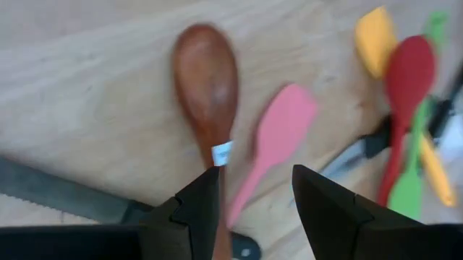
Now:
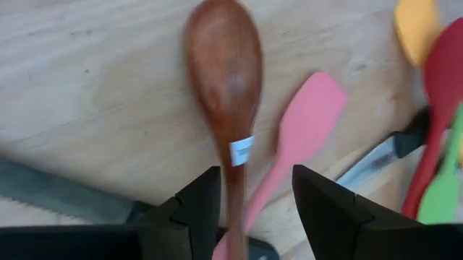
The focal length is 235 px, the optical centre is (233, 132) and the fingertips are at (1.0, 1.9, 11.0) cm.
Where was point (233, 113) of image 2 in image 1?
[215, 121]
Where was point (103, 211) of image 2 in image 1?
[102, 210]
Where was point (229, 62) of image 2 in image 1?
[210, 79]
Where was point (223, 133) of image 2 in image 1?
[206, 139]
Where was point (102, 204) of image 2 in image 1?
[101, 203]
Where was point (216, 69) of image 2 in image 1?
[199, 85]
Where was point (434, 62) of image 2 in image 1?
[394, 73]
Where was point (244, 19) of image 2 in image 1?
[221, 43]
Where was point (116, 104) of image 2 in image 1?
[113, 116]
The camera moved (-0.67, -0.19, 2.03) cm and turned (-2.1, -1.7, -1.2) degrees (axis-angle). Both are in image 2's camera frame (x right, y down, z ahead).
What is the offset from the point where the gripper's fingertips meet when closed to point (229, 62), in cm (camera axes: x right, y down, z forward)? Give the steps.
Same point in image 1: (210, 79)
Lens distortion: small
Without the rotation = (210, 79) rotated by (2.1, 1.7, 1.2) degrees = (218, 70)
Shift in x = 218 − 229 = -11 px
Pixels from centre = 218 − 233 = -15 px
Depth = (focal length × move right − pixels from centre × move ahead) / shift = (235 × (-0.67) − (-15) × 2.03) / (-11) = (-157.45 − (-30.45)) / (-11) = -127 / (-11) = 11.5 cm
Right of the camera = (x − centre x) × depth / focal length = (229 − 233) × 11.5 / 235 = -0.2 cm
Down from the camera = (y − centre y) × depth / focal length = (62 − 132) × 11.5 / 235 = -3.4 cm
Offset = (right, down, depth) − fingertips = (-0.2, -3.4, 11.5) − (1.0, 1.9, 11.0) = (-1.2, -5.3, 0.5) cm
Is that point where the fingertips would close? no
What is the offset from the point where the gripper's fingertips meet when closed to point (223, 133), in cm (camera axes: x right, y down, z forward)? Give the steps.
Same point in image 1: (206, 139)
Lens distortion: small, but the shift is too small to rely on once the turn is undone
Depth by eye ≈ 11.3 cm
Right of the camera = (x − centre x) × depth / focal length = (223 − 233) × 11.3 / 235 = -0.5 cm
Down from the camera = (y − centre y) × depth / focal length = (133 − 132) × 11.3 / 235 = 0.0 cm
Offset = (right, down, depth) − fingertips = (-0.5, 0.0, 11.3) − (1.0, 1.9, 11.0) = (-1.5, -1.9, 0.3) cm
Is that point where the fingertips would close? maybe
